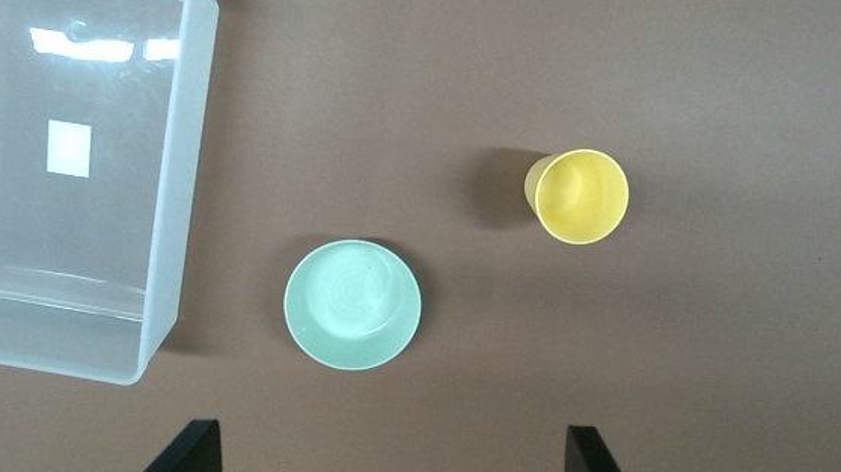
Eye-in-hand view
When packing items in order from the camera's right side to its left side, would the gripper be packed before the yellow cup? Format: JSON
Answer: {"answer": "no"}
Would cropping away the right half of this picture keep the yellow cup in view? Format: JSON
Answer: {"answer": "no"}
